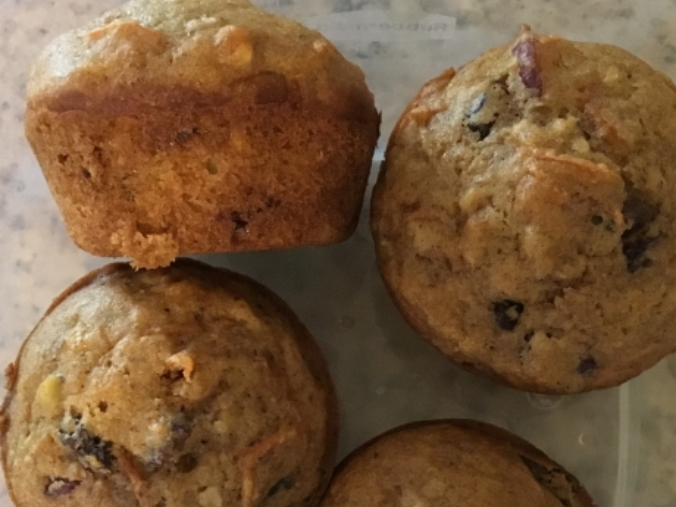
**Question:** What's the depth to the muffin at [199, 128], in inches?
**Answer:** Around 9.7 inches

**Question:** What's the depth to the dark raisin at [638, 229], in inches?
**Answer:** Around 9.8 inches

**Question:** What's the depth to the muffin top at [193, 59], in inches?
**Answer:** Around 9.5 inches

**Question:** What's the depth to the spot at [378, 396], in inches?
**Answer:** Around 12.7 inches

**Question:** What's the depth to the spot at [229, 410], in inches?
**Answer:** Around 10.0 inches

**Question:** What's the depth to the spot at [413, 493], in inches?
**Answer:** Around 10.7 inches

